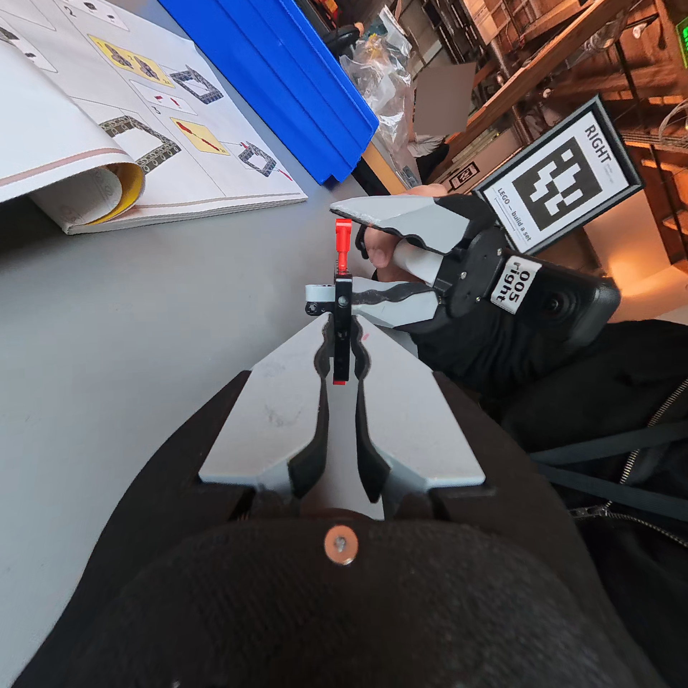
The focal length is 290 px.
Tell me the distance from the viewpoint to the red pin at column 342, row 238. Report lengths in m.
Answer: 0.143 meters
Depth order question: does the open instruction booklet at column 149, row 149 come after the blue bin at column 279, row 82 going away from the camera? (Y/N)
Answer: N
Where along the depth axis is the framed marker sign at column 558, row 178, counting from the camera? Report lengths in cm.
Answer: 71.7 centimeters
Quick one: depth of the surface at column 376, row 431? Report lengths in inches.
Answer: 2.9 inches
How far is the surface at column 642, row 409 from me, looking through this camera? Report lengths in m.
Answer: 0.267 meters
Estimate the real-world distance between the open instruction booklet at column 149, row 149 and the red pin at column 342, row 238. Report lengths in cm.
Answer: 15.1 centimeters
